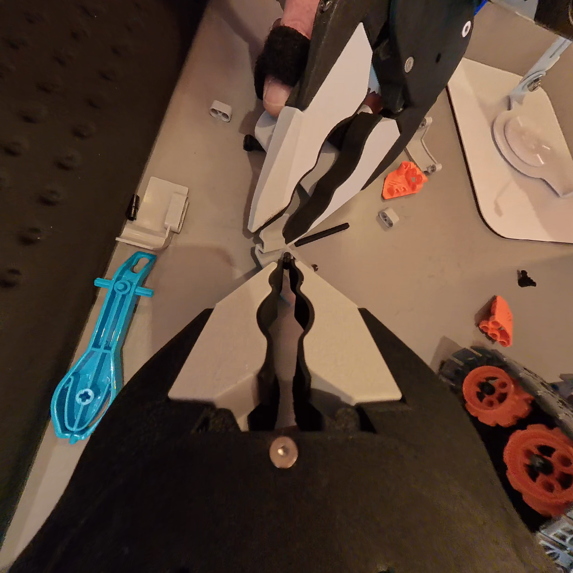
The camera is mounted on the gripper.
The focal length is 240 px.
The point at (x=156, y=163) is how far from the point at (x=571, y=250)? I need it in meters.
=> Looks like 0.398 m.
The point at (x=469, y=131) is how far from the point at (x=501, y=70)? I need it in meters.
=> Looks like 0.135 m.
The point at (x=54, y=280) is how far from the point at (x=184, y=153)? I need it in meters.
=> Looks like 0.112 m.
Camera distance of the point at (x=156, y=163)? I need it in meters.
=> Looks like 0.161 m.
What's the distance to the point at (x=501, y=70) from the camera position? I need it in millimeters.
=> That's 296 mm.
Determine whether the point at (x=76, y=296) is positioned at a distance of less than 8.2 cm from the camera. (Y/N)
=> N
